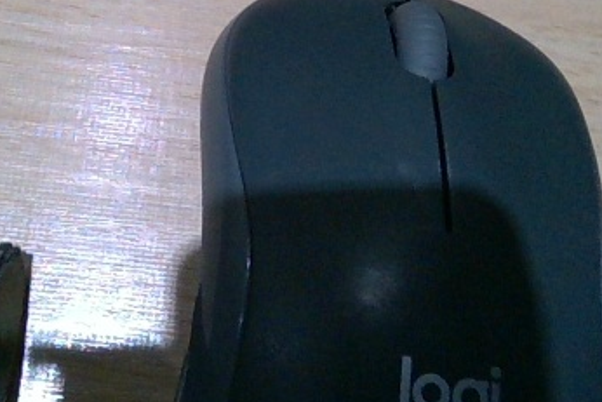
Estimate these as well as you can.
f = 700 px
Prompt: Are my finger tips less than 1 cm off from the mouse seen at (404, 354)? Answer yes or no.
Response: No.

